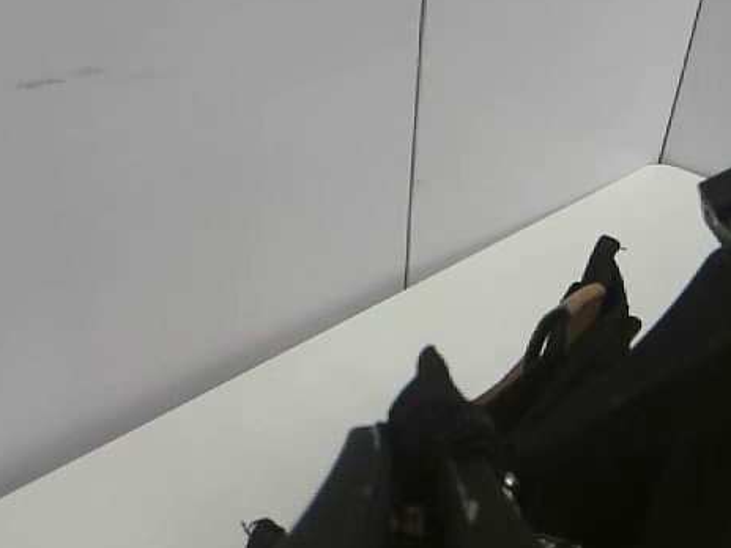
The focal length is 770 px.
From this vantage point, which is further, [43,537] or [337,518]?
[43,537]

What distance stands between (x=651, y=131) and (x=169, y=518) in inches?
27.10

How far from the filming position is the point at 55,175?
420 millimetres

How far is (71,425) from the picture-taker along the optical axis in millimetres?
498

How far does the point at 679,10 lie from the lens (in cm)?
80.4

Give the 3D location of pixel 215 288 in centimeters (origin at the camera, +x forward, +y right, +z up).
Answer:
(53.1, -10.2, -1.0)

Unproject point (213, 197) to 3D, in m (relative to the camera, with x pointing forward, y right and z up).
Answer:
(0.497, -0.096, 0.049)

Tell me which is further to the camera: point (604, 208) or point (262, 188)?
point (604, 208)

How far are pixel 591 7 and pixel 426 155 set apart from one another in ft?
0.72

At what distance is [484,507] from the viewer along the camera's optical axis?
3.56 inches

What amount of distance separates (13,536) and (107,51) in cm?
26.7

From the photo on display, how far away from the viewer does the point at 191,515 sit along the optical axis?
1.468 feet

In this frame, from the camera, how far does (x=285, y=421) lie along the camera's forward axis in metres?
0.51

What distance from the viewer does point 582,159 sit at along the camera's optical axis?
0.80 metres

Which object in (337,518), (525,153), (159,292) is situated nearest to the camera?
(337,518)

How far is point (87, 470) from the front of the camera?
47.4 centimetres

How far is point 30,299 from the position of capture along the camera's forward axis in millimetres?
441

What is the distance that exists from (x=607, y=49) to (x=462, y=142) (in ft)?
0.67

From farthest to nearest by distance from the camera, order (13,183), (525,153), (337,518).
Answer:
(525,153)
(13,183)
(337,518)

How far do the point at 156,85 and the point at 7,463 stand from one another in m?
0.24

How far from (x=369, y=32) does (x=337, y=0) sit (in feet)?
0.12

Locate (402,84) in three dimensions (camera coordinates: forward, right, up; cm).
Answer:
(57.1, 2.7, 14.0)

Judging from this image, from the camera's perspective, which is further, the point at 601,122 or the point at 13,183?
the point at 601,122
